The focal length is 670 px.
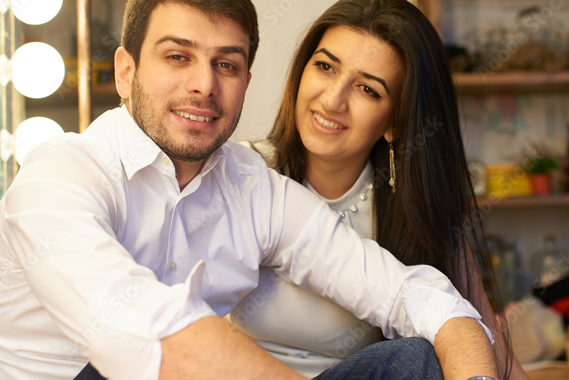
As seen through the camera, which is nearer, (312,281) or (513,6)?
(312,281)

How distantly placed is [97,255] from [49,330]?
0.87 feet

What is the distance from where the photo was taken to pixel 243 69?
49.3 inches

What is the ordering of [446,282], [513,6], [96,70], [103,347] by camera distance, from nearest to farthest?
[103,347], [446,282], [96,70], [513,6]

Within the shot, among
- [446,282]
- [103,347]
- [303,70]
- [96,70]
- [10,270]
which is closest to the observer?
[103,347]

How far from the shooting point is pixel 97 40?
279 centimetres

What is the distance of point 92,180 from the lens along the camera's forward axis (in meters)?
1.05

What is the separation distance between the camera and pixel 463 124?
3.13 metres

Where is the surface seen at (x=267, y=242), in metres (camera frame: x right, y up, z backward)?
(-0.03, -0.10, -1.33)

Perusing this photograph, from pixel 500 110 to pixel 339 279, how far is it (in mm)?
2218

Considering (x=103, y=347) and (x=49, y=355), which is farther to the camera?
(x=49, y=355)

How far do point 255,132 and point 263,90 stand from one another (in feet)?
0.69

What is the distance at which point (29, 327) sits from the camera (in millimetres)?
1074

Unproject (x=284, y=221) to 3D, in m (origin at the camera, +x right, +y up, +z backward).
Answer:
(0.00, -0.06, -1.34)

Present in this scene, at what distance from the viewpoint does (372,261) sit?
130 centimetres

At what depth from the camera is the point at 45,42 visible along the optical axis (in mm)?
1927

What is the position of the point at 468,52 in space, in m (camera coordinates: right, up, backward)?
(0.85, 0.64, -3.07)

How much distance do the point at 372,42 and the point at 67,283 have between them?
913mm

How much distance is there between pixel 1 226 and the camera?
104cm

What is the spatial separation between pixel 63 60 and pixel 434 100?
43.9 inches

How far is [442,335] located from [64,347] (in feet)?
2.07

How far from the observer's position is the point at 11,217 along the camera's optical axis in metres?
0.97

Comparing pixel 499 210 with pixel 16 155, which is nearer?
pixel 16 155
